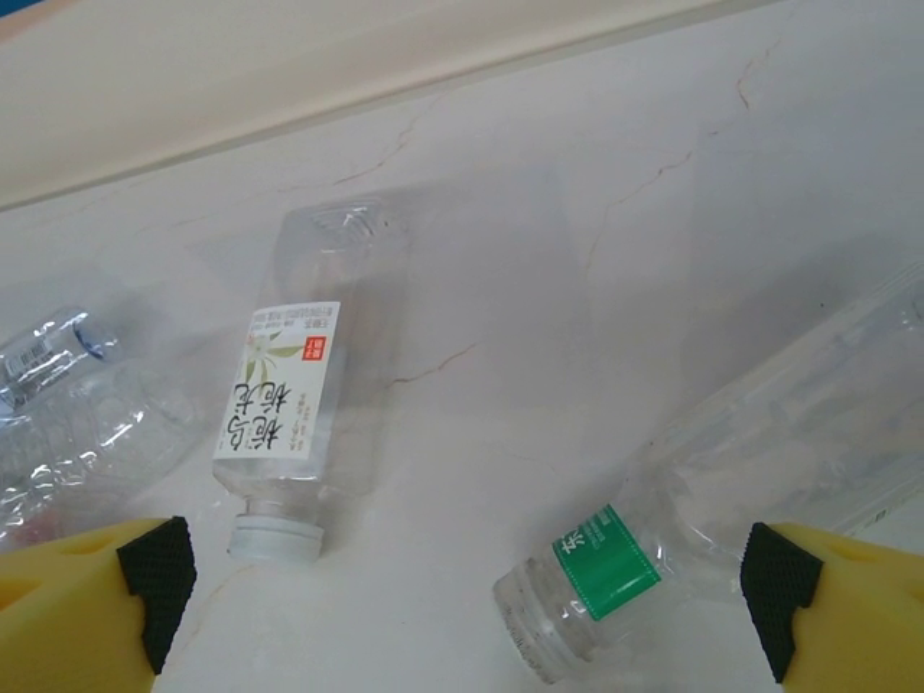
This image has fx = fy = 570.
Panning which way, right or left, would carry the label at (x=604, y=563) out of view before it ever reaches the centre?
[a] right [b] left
[b]
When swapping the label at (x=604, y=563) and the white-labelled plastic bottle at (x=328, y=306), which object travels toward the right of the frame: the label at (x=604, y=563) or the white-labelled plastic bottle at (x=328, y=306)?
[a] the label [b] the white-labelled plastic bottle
[b]
